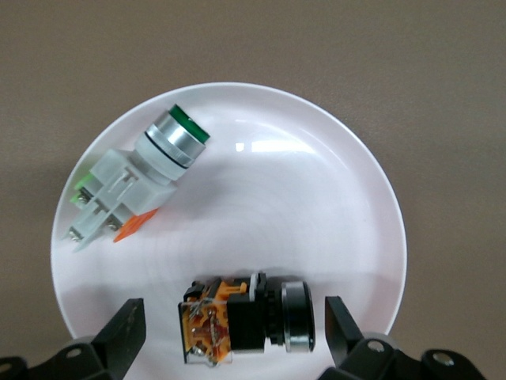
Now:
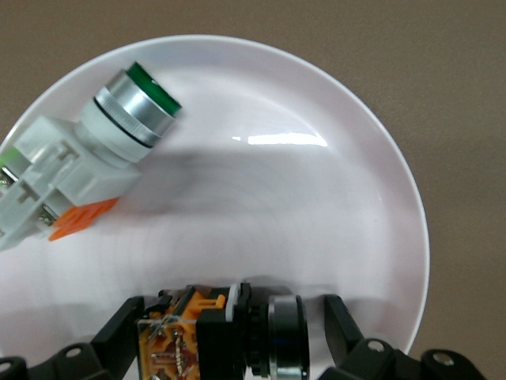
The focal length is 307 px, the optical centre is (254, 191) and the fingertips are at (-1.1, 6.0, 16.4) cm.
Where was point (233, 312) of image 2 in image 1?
[254, 294]
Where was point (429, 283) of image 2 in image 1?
[410, 272]
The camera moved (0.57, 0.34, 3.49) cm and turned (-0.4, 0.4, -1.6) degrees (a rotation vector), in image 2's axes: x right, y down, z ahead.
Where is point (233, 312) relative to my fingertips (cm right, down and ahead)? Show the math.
Same point in image 1: (254, 294)
Lens distortion: small
Corrected for the turn = (254, 294) rotated by (0.4, -0.4, 1.6) degrees = (249, 292)
Shift in y = 292 - 312 = -20 px
Pixels from centre = 292 - 191 = 101 px
Depth = (focal length * move down - pixels from centre * move ahead) / shift = (307 * 0.34 - 101 * 3.49) / (-20) = (104.38 - 352.49) / (-20) = -248.11 / (-20) = 12.4 cm
Right of the camera = (x - centre x) * depth / focal length = (233 - 254) * 12.4 / 307 = -0.8 cm
Down from the camera = (y - centre y) * depth / focal length = (312 - 191) * 12.4 / 307 = 4.9 cm
Offset = (right, down, depth) - fingertips = (-0.8, 4.9, 12.4) - (-1.1, 6.0, 16.4) = (0.3, -1.1, -4.0) cm
If I closed now, would that point be between the fingertips? maybe
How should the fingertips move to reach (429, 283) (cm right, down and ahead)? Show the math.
Same point in image 1: (410, 272)
Lens distortion: small
Corrected for the turn = (410, 272) rotated by (0.4, -0.4, 1.6) degrees = (405, 274)
Shift in x = 405 - 429 = -24 px
Pixels from centre = 405 - 254 = 151 px
Depth = (focal length * move right - pixels from centre * move ahead) / shift = (307 * 0.57 - 151 * 3.49) / (-24) = (174.99 - 526.99) / (-24) = -352 / (-24) = 14.7 cm
Right of the camera ~ 8.5 cm
Down from the camera ~ 4.5 cm
Offset = (right, down, depth) - fingertips = (8.5, 4.5, 14.7) - (-1.1, 6.0, 16.4) = (9.6, -1.5, -1.7) cm
If I closed now, would that point be between the fingertips? no
